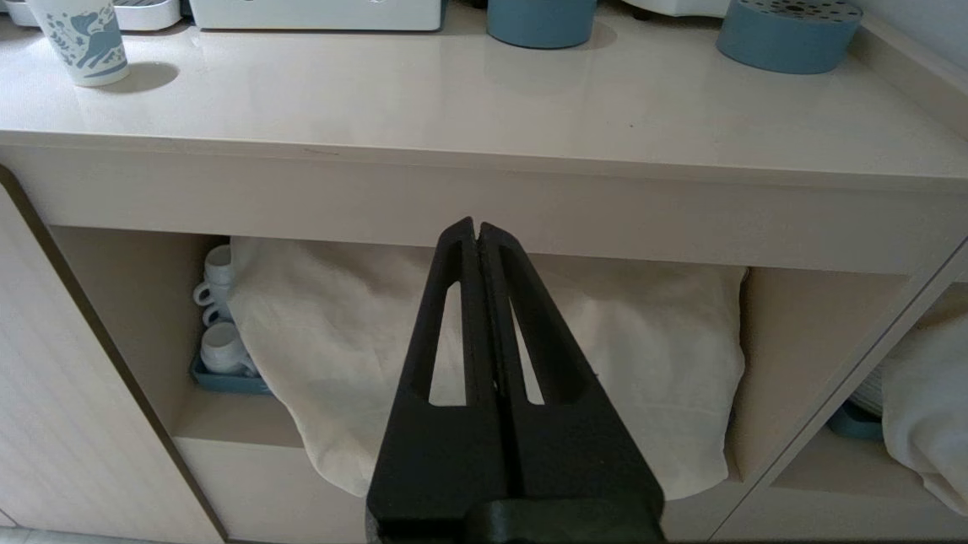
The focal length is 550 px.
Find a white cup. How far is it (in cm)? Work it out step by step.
Pixel: (224, 354)
Edge pixels: (210, 327), (233, 374)
Apparent size = sqrt((233 - 210)^2 + (374 - 327)^2) = 52 px
Actual size: about 7.8 cm
Distance from the camera = focal length * actual size / apparent size = 550 * 7.8 / 52 = 82.5 cm
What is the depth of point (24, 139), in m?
0.450
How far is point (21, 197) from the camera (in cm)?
49.6
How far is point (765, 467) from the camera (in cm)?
70.1
